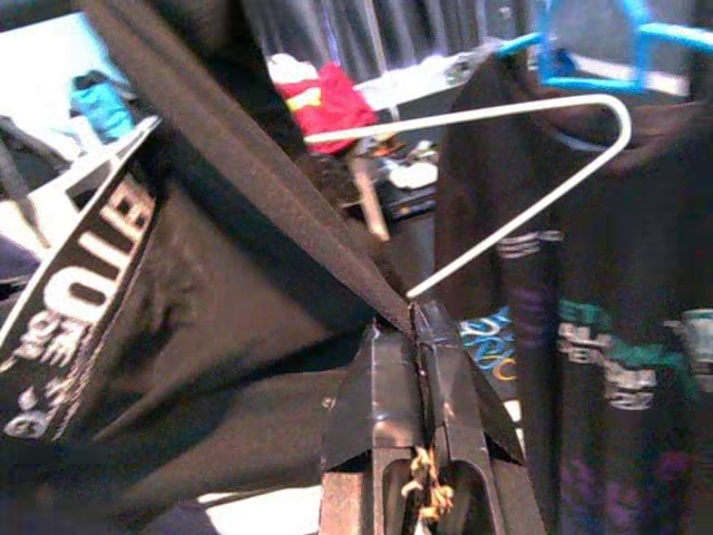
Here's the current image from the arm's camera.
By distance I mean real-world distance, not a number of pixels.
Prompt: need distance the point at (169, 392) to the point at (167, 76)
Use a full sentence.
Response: The distance of the point at (169, 392) from the point at (167, 76) is about 87 millimetres.

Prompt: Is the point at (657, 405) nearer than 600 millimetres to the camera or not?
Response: Yes.

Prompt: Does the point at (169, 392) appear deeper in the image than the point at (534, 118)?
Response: No.

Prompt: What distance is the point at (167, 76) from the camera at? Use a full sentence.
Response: The point at (167, 76) lies at roughly 86 millimetres from the camera.

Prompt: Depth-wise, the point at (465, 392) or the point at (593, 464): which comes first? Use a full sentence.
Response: The nearer to the camera, of the point at (465, 392) and the point at (593, 464), is the point at (465, 392).

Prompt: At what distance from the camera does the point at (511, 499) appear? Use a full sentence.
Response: The distance between the lens and the point at (511, 499) is 64 millimetres.

